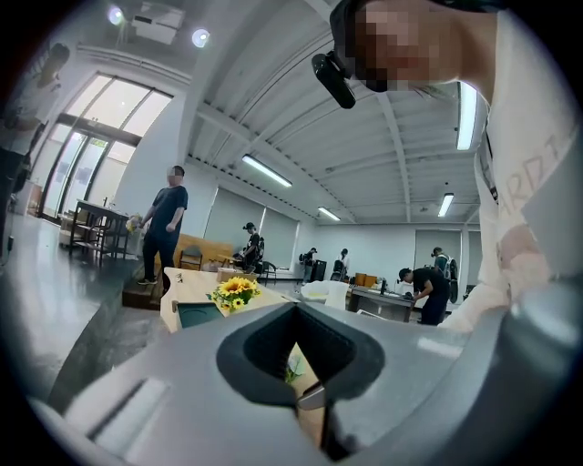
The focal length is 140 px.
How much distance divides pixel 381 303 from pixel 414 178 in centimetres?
244.7

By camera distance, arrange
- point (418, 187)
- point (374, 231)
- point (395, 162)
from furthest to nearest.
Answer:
1. point (374, 231)
2. point (418, 187)
3. point (395, 162)

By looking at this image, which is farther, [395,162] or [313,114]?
[395,162]

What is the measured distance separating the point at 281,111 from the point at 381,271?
4.993 metres

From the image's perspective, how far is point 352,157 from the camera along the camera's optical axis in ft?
7.172

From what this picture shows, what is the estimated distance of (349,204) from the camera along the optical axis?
13.263 feet

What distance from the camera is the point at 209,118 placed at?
1.495m

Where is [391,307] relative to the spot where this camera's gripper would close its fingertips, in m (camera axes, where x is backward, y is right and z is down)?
(-1.335, 1.261, 0.899)

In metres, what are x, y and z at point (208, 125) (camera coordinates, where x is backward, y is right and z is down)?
(-1.835, -1.518, -1.946)

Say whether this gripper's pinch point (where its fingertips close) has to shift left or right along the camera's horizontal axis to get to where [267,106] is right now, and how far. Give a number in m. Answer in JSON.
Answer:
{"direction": "left", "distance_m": 0.372}

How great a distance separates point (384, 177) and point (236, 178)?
12.605 feet

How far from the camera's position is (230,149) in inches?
99.44

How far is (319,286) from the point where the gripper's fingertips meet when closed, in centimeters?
335.8

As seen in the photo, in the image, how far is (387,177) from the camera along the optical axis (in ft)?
7.892

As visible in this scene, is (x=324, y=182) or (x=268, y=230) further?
(x=268, y=230)

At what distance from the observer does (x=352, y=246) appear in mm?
4772

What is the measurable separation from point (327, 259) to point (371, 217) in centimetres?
227.7

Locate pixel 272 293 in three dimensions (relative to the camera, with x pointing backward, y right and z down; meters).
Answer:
(-0.987, -0.156, 0.451)

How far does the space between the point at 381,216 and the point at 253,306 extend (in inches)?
194.88

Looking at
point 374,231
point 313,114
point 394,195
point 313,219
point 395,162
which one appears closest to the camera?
point 313,114

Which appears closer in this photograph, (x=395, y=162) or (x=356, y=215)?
(x=395, y=162)

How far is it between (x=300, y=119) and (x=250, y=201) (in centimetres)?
314.4

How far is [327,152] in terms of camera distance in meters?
2.203

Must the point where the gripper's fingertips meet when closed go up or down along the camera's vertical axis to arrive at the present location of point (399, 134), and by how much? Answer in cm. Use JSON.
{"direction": "up", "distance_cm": 132.9}

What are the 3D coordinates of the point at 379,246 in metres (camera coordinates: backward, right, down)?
(-4.262, 2.936, 0.415)

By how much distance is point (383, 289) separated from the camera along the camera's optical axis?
4.811 ft

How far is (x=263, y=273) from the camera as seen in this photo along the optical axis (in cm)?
433.3
